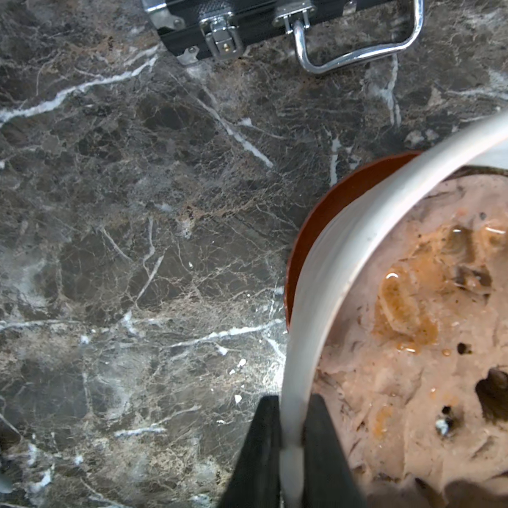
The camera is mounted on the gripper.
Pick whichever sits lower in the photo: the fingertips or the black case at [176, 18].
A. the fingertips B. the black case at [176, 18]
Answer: A
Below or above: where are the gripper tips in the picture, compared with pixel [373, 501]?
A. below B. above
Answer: B
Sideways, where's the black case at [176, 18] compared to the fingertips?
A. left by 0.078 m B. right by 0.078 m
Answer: A
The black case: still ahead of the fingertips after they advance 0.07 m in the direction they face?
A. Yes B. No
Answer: A
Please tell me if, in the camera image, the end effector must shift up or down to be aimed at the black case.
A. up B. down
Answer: A
